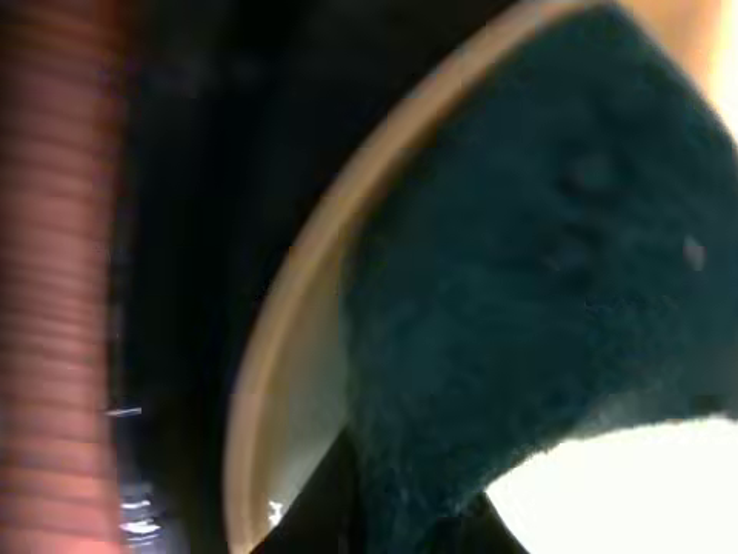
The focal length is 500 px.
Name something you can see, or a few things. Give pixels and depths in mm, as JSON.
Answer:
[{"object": "dark teal fuzzy sponge", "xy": [557, 293], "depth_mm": 82}]

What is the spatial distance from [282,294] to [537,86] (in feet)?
0.189

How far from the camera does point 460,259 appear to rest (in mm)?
83

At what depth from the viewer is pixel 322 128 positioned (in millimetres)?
89

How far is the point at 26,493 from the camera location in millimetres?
104

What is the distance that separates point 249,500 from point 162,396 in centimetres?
2.7

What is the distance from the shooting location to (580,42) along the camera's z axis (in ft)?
0.274

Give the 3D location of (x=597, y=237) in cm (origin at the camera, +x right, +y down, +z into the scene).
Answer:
(3.9, -0.7, 8.3)

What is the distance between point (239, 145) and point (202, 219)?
1.5 centimetres

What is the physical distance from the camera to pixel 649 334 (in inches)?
3.29

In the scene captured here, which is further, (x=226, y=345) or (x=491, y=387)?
(x=226, y=345)

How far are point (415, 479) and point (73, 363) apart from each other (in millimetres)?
67

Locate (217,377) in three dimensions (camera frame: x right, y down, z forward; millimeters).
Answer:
(-31, 21, 104)

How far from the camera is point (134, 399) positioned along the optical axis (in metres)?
0.100

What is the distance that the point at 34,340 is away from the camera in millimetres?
93

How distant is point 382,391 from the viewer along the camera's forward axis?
0.084m
